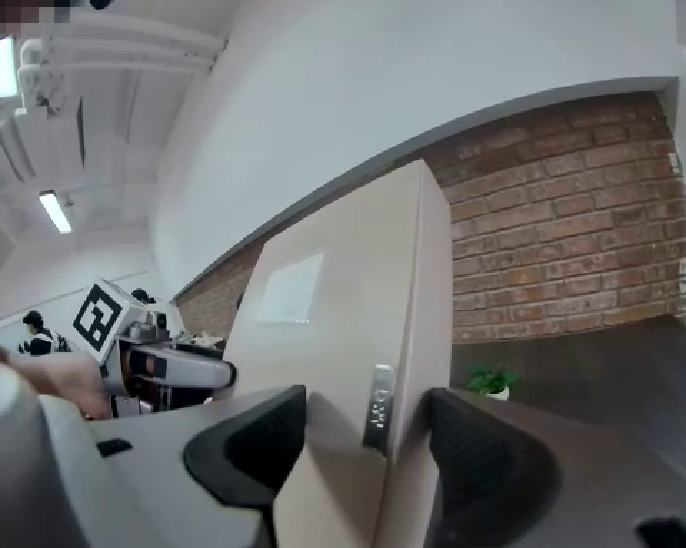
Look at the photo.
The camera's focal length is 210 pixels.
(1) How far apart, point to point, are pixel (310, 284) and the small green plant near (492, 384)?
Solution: 453 mm
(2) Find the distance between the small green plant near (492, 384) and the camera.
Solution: 354 mm
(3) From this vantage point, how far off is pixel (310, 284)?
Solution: 133 mm
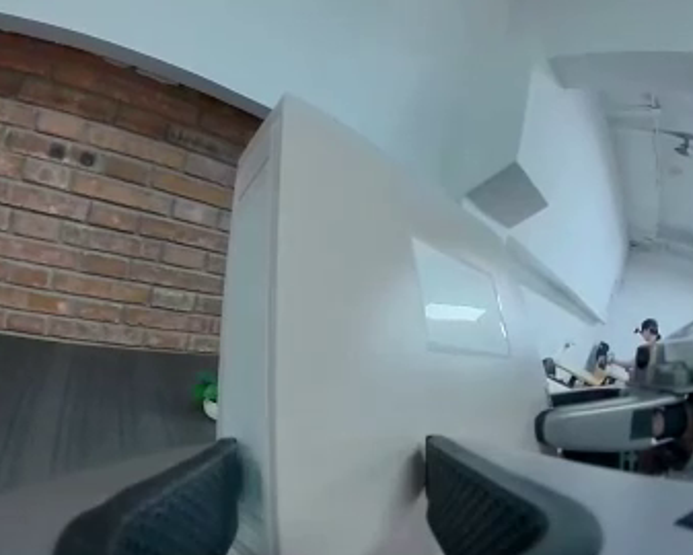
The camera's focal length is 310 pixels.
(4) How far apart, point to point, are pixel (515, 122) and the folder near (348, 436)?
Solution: 1165 mm
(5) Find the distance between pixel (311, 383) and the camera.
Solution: 82 mm
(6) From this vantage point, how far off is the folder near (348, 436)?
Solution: 82 mm
